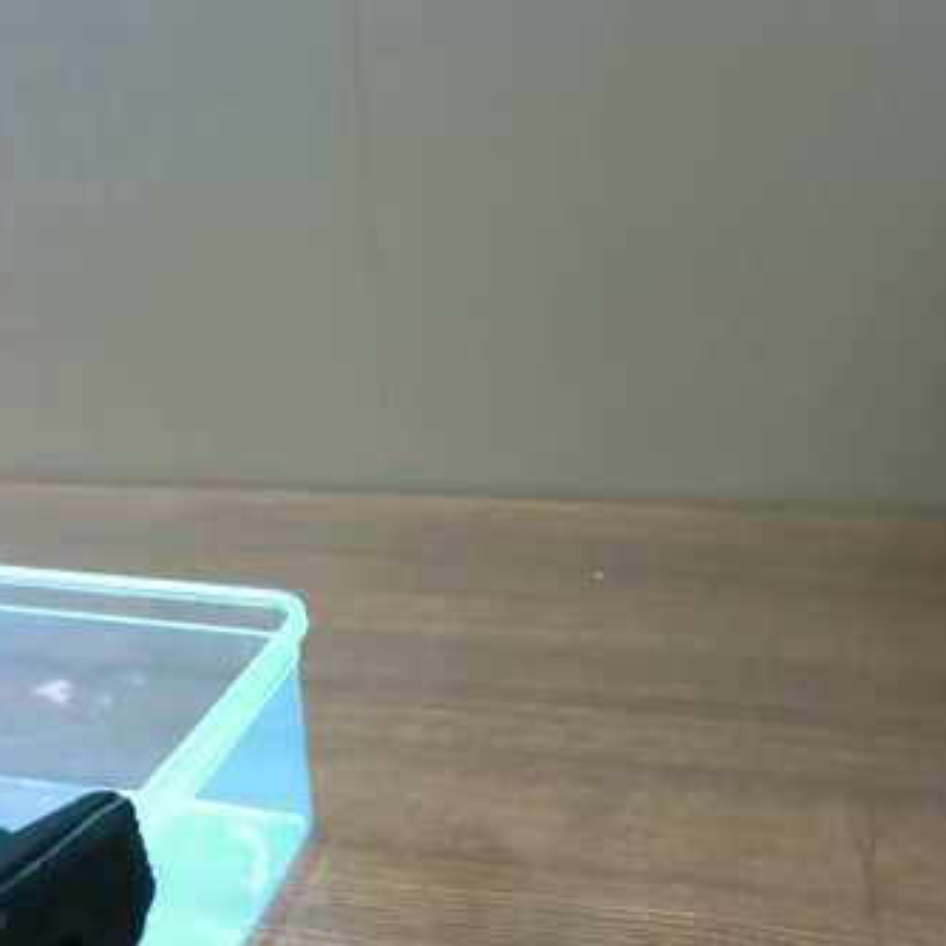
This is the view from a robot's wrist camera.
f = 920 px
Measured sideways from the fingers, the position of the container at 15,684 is 23.5 centimetres left.
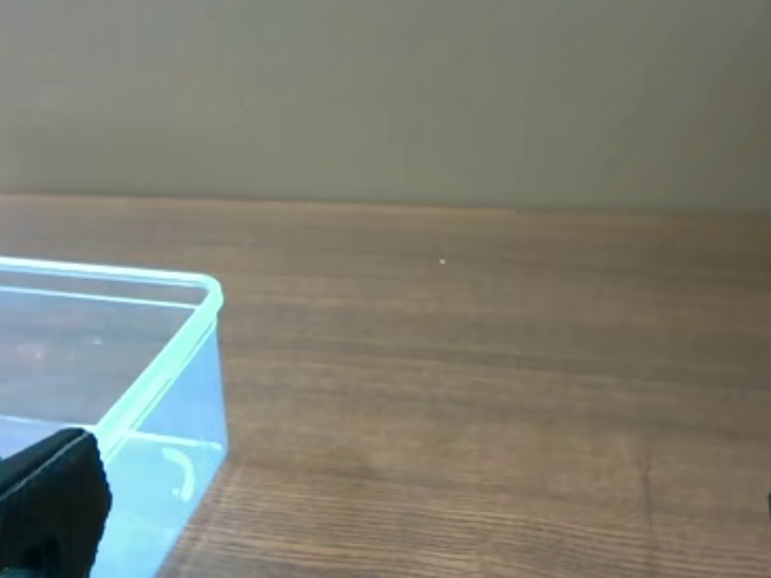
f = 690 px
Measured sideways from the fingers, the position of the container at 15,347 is 23.0 centimetres left.
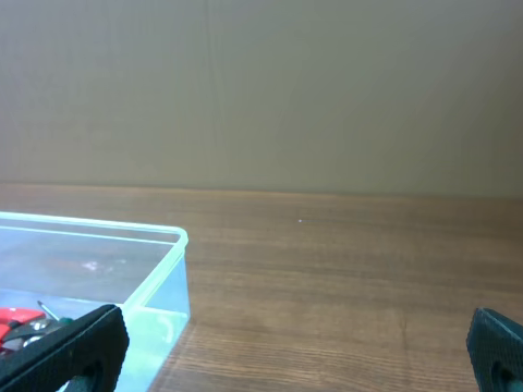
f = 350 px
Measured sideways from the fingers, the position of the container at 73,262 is 23.8 centimetres left.
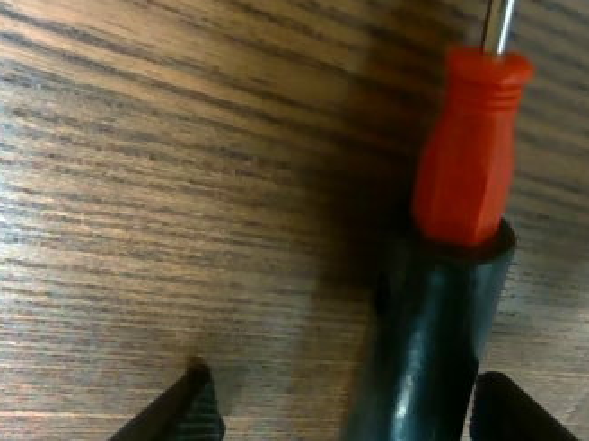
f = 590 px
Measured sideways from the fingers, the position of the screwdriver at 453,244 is 1.4 centimetres right.
